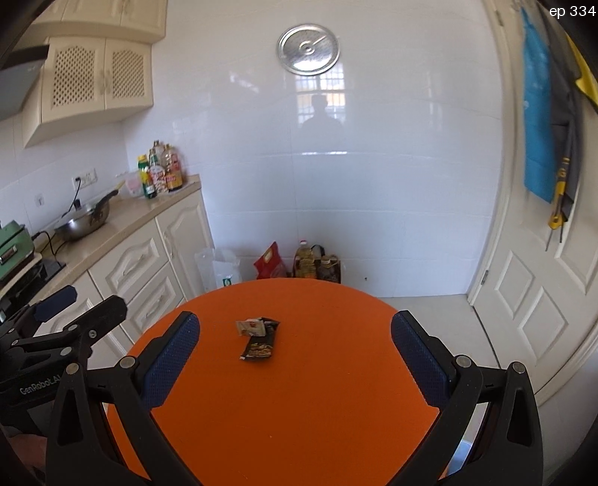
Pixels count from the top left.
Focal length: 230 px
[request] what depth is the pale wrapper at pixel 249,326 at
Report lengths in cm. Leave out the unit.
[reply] 37.8
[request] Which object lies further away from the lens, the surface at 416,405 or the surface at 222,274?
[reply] surface at 222,274
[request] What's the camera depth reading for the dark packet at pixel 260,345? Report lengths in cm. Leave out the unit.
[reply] 35.5
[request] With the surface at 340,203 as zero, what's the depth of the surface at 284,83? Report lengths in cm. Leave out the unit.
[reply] -25.9
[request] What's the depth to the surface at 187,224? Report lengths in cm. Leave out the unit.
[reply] 111.4
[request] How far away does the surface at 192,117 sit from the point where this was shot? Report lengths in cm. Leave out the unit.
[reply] 101.5
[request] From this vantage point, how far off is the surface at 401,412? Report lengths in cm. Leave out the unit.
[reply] 22.9
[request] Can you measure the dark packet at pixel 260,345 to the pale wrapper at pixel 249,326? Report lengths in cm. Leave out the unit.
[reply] 4.1
